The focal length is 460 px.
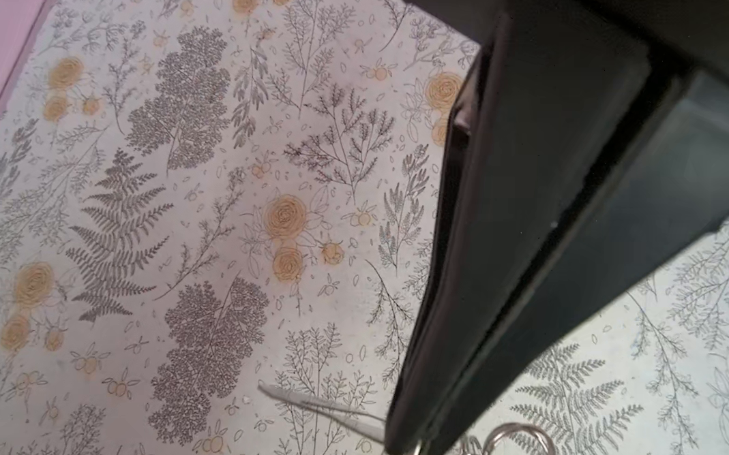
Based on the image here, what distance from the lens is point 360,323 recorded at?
1.224 feet

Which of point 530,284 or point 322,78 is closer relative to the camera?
point 530,284

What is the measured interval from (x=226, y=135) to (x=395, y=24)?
0.194m

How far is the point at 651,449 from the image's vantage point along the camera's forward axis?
0.302m

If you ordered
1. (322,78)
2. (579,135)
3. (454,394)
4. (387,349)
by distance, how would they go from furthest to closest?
(322,78)
(387,349)
(454,394)
(579,135)

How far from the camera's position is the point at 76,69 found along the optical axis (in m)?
0.523

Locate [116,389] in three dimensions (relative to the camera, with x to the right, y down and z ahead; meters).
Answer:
(-0.201, 0.126, 0.399)

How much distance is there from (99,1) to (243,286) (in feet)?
1.223

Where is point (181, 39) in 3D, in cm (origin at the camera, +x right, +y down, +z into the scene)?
(-18.9, -18.5, 50.7)

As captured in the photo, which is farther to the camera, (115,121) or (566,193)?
(115,121)

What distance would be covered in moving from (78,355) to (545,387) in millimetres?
388

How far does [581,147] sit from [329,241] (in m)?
0.342

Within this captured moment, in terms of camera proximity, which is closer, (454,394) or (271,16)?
(454,394)

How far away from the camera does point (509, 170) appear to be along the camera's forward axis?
0.224 feet

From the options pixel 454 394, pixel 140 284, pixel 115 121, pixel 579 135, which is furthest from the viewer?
pixel 115 121

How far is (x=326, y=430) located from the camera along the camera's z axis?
35.3 centimetres

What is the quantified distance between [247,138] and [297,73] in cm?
7.8

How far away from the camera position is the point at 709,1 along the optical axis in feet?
0.189

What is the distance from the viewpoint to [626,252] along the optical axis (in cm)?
6.8

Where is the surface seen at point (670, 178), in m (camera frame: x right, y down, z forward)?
(0.045, -0.007, 0.063)

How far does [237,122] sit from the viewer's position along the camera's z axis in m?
0.459

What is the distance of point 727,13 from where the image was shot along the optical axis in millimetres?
58

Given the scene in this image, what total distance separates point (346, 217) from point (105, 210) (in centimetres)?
23.3
